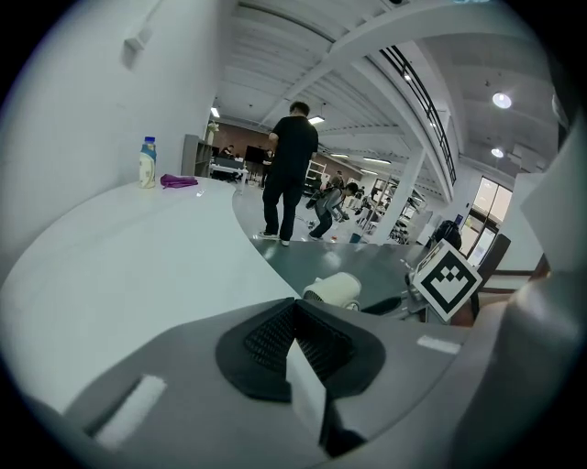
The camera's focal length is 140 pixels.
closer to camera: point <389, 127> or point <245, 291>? point <245, 291>
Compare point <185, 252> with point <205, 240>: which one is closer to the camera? point <185, 252>
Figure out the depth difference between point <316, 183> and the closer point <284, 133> around 4.30 metres
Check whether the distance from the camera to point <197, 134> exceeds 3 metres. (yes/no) no
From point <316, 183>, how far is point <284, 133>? around 4.55 metres
